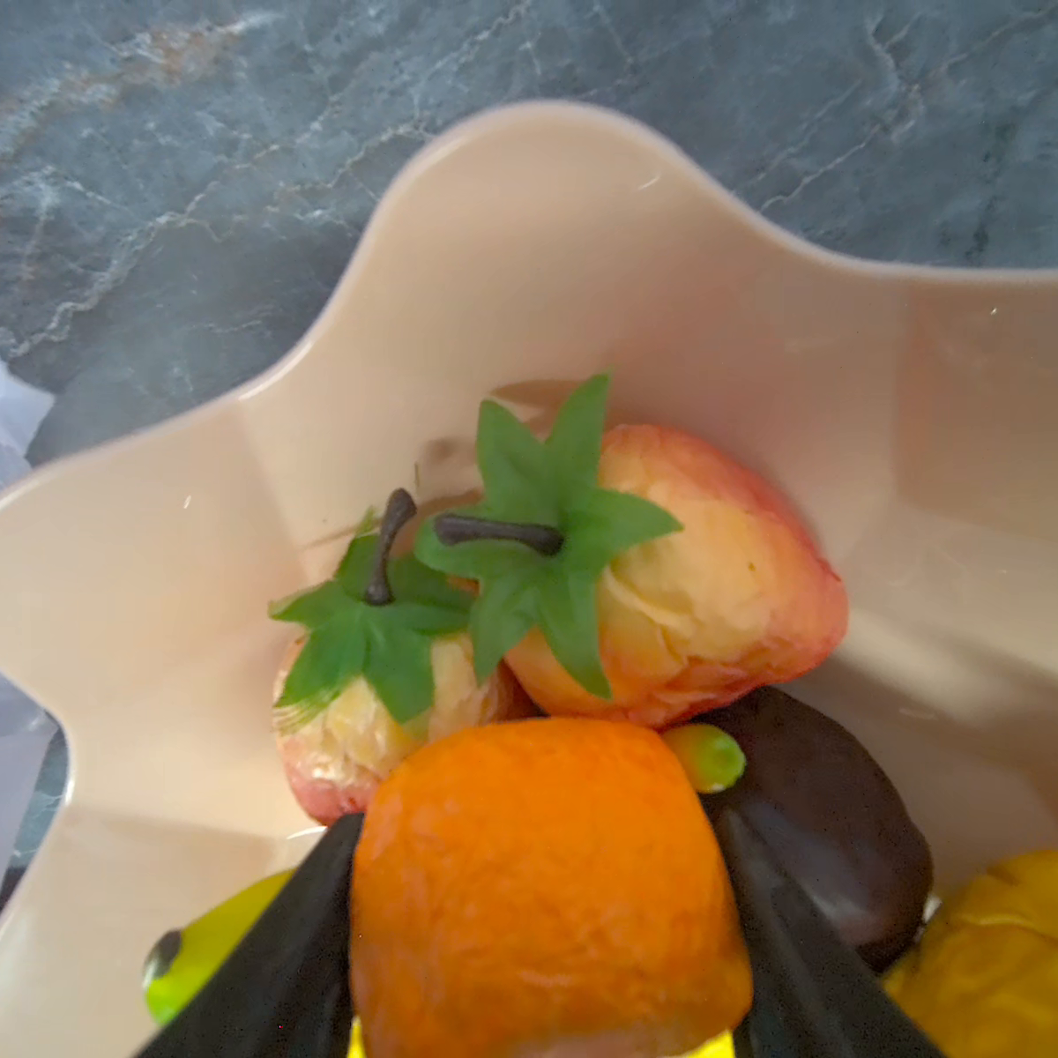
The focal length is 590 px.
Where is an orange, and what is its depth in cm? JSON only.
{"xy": [544, 905], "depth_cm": 7.0}
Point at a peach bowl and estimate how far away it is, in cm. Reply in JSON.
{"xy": [1050, 453], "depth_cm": 9.5}
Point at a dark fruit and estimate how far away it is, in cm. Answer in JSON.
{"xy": [815, 795], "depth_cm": 11.6}
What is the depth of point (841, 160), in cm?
12.8
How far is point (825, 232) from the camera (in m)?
0.13
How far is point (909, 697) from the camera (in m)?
0.14
